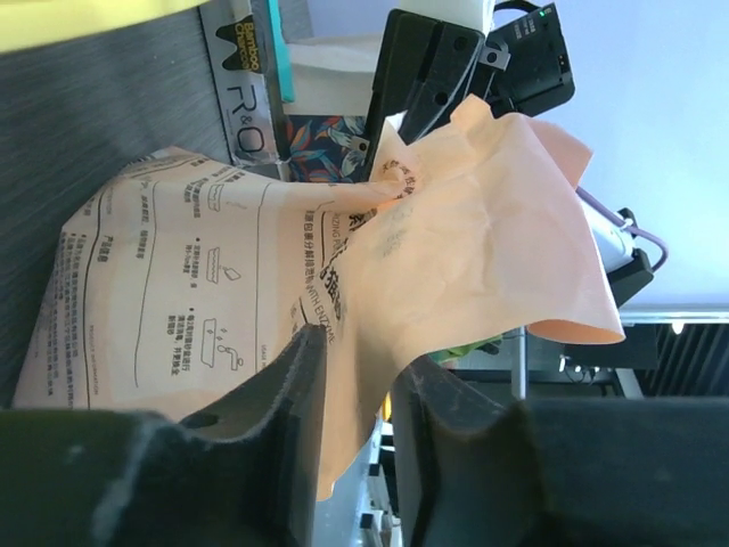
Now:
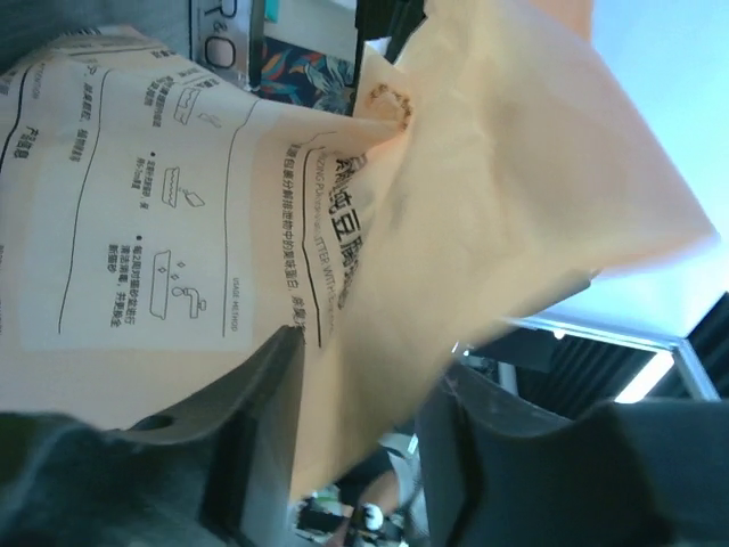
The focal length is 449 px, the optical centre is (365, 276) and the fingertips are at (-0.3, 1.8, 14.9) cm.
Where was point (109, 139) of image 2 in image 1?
[164, 234]
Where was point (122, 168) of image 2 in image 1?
[175, 256]
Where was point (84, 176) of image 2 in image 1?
[148, 267]
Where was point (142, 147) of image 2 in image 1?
[189, 235]
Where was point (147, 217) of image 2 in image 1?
[196, 294]
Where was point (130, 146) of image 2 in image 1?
[180, 236]
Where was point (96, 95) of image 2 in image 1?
[150, 202]
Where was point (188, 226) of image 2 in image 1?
[228, 297]
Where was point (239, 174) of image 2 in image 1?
[267, 245]
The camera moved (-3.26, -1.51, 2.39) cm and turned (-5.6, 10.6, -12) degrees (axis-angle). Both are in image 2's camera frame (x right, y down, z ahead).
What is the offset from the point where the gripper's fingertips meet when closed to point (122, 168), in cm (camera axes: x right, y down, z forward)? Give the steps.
Match in image 1: (175, 256)
Lens distortion: small
Corrected for the turn = (175, 256) rotated by (5.6, -10.6, 12) degrees = (79, 154)
Disparity in x = 79 - 122 = -43 px
Pixels from centre = 79 - 365 = -286 px
Depth = (focal length * move right - pixels from centre * move ahead) / disparity = (449 * (-3.26) - (-286) * 2.39) / (-43) = (-1463.74 - (-683.54)) / (-43) = -780.2 / (-43) = 18.1 cm
Right of the camera: about -10.0 cm
Down from the camera: about -4.4 cm
Offset = (right, down, depth) - fingertips = (-10.0, -4.4, 18.1) - (-0.3, 1.8, 14.9) = (-9.7, -6.2, 3.2) cm
Between the fingers? no
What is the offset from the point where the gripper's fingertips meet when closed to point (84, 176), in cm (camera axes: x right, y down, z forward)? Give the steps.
Match in image 1: (148, 267)
Lens distortion: small
Corrected for the turn = (148, 267) rotated by (5.6, -10.6, 12) degrees = (44, 159)
Disparity in x = 44 - 84 = -40 px
Pixels from centre = 44 - 365 = -321 px
Depth = (focal length * move right - pixels from centre * move ahead) / disparity = (449 * (-3.26) - (-321) * 2.39) / (-40) = (-1463.74 - (-767.19)) / (-40) = -696.55 / (-40) = 17.4 cm
Right of the camera: about -11.1 cm
Down from the camera: about -3.9 cm
Offset = (right, down, depth) - fingertips = (-11.1, -3.9, 17.4) - (-0.3, 1.8, 14.9) = (-10.8, -5.7, 2.5) cm
Between the fingers? no
